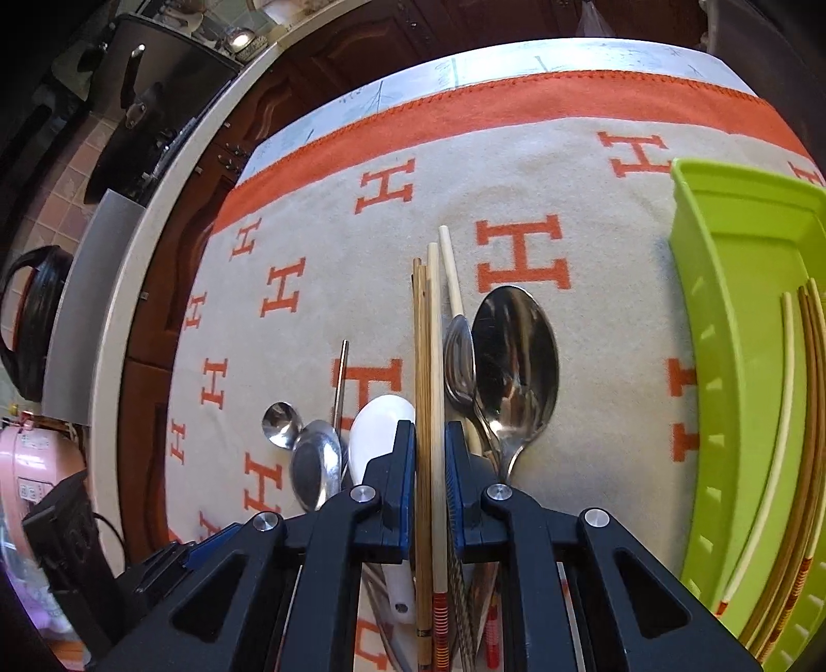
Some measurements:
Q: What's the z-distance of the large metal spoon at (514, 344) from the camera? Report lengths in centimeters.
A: 11.7
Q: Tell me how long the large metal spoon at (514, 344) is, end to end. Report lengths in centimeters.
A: 6.7
